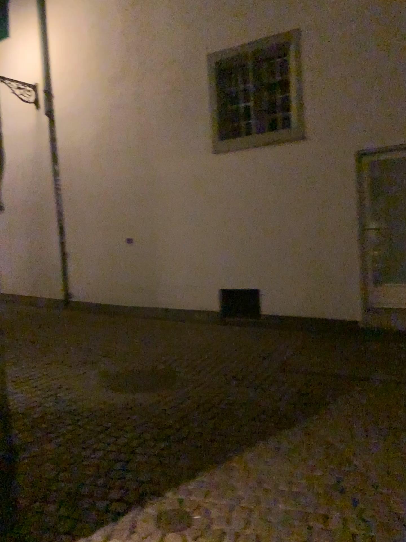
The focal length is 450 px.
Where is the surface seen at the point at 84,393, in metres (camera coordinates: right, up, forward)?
(-1.04, -1.14, 3.99)

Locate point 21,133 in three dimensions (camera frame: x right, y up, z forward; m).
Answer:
(-1.10, 0.80, 2.73)

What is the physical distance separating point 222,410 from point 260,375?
0.91m

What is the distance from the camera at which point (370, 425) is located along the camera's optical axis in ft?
10.7

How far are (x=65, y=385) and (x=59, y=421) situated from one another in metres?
0.77

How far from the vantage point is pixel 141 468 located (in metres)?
2.77

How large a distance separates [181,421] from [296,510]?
1.28 m

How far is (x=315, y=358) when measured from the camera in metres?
4.70

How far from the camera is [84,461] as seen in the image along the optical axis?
2848 mm

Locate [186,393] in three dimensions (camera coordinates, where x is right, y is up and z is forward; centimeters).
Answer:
(-14, -115, 401)

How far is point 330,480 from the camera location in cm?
259

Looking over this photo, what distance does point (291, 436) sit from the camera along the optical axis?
3.15 meters

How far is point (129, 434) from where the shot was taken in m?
3.22

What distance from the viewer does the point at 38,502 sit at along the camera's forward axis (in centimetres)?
244

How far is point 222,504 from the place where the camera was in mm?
2393

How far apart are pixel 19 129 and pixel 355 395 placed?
3.23m
